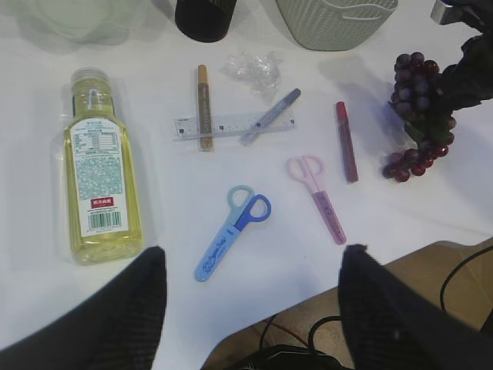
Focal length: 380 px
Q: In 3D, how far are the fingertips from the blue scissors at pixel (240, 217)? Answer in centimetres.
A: 30.3 cm from the fingertips.
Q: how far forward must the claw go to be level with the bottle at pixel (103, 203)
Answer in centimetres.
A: Roughly 19.7 cm.
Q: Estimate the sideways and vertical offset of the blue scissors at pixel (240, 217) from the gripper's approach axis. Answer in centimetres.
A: It's 1.1 cm left and 12.6 cm down in the gripper's frame.
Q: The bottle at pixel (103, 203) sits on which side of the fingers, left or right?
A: Left, that's it.
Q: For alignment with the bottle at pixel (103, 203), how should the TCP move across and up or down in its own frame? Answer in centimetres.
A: Aligning the claw with the bottle at pixel (103, 203) in the tool frame takes 12.8 cm left and 7.2 cm down.
